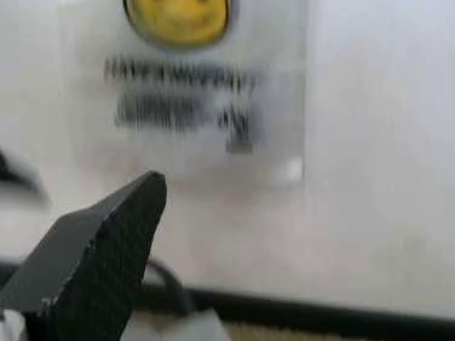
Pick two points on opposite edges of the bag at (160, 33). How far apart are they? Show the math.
Physical span ≈ 30.9 cm
Edges: (62, 33), (305, 33)
Span in the image = 305 - 62 = 243 px
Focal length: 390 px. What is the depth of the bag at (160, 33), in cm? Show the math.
Distance from the camera = focal length × physical span / span in the image = 390 × 30.9 / 243 = 49.6 cm
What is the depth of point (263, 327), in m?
0.671
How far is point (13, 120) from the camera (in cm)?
58.3
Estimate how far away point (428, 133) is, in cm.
51.8
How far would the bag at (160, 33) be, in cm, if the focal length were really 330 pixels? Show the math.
Distance from the camera = focal length × physical span / span in the image = 330 × 30.9 / 243 = 42.0 cm
